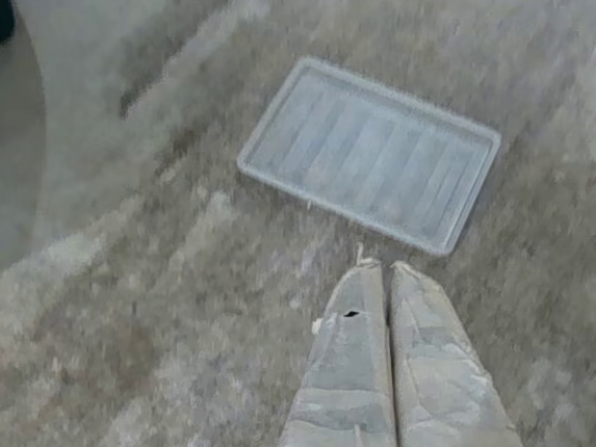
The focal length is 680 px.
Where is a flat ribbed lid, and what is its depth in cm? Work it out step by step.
Position in the image: (369, 155)
Edges: (266, 109), (477, 198)
Apparent span = sqrt((477 - 266)**2 + (198 - 109)**2) = 229 px
Physical span ~ 27.5 cm
Distance = focal length * physical span / apparent span = 680 * 27.5 / 229 = 81.7 cm
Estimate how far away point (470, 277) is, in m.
0.749
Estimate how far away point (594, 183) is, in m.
0.797
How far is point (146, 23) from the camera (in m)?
0.865
